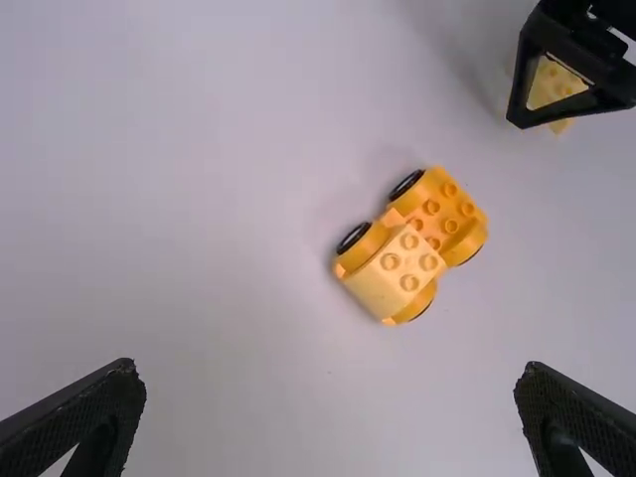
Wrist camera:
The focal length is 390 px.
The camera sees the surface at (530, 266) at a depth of 27.2 centimetres.
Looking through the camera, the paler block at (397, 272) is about 21.2 centimetres away.
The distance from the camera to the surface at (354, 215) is 25.0 centimetres.
